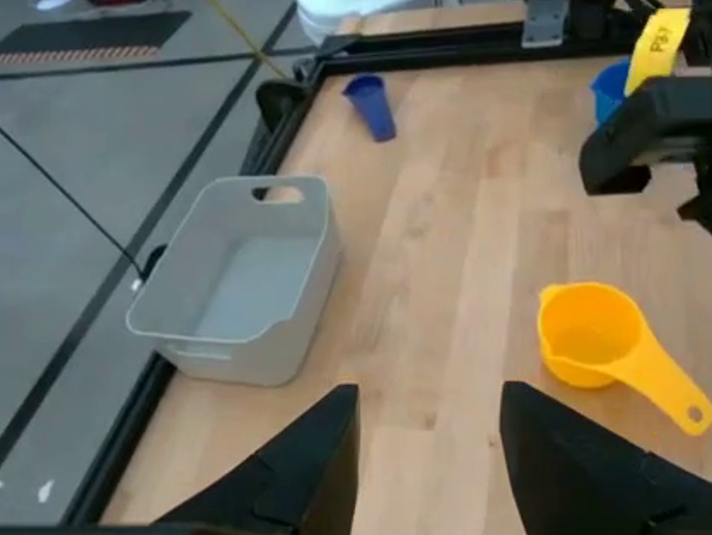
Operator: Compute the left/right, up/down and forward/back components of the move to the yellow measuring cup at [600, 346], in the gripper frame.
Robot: 15.4 centimetres right / 11.8 centimetres down / 29.6 centimetres forward
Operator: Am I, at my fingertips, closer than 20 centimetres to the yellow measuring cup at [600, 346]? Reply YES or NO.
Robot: NO
